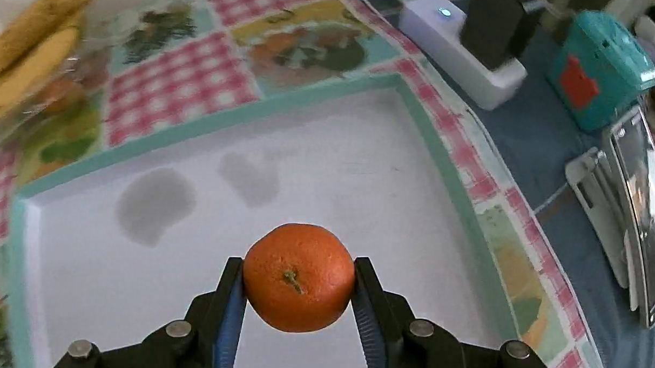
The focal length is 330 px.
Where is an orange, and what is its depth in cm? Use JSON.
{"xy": [298, 277], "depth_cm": 9.9}
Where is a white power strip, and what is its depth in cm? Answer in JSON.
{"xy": [456, 56], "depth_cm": 22.3}
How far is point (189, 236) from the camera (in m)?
0.196
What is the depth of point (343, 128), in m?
0.217
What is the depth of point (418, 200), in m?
0.194
